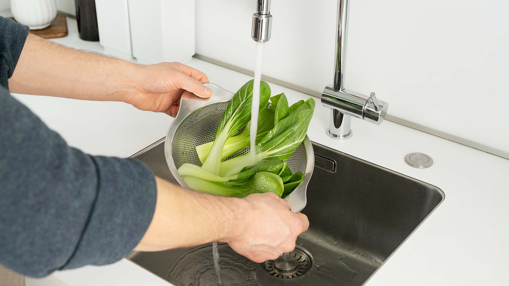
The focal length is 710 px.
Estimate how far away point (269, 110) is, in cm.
109.3
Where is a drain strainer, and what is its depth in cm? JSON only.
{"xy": [288, 264], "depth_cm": 110.8}
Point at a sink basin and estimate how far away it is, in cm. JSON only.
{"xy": [333, 236], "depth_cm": 115.7}
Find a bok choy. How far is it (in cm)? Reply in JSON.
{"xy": [267, 142], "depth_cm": 103.0}
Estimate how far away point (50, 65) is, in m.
1.028
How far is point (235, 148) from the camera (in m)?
1.082
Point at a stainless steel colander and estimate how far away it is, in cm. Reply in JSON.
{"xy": [204, 131], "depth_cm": 109.8}
